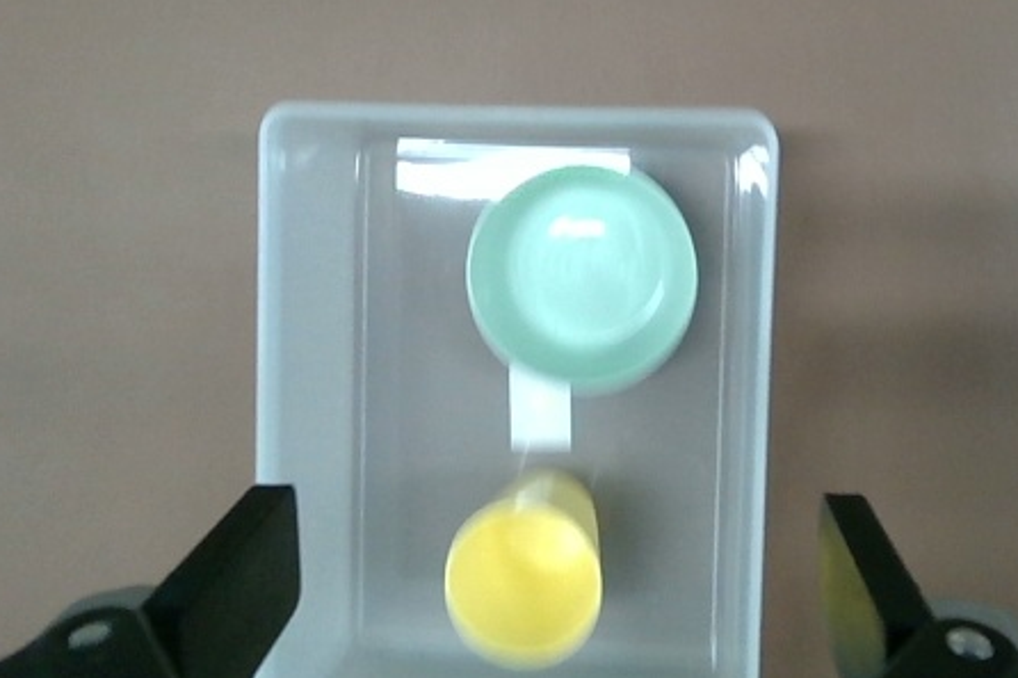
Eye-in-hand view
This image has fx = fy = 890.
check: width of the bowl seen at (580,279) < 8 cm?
nope
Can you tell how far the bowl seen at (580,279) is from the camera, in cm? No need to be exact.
51 cm
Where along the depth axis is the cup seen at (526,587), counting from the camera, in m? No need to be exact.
0.44 m
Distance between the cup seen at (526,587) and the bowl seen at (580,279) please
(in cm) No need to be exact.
17 cm
